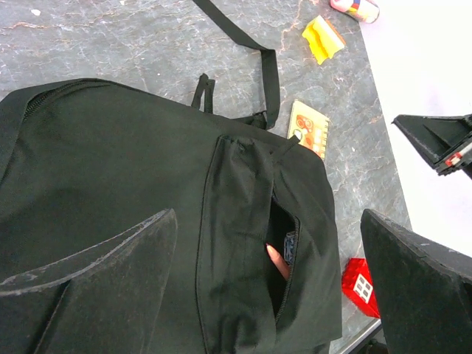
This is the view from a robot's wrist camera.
Which way should the gripper drift, left or right, to bump into the bag at (91,155)?
=> left
Advising a photographer using on-camera flash on two matching objects: which risks being overexposed, the shoulder strap at (227,26) or the zip at (296,221)?
=> the zip
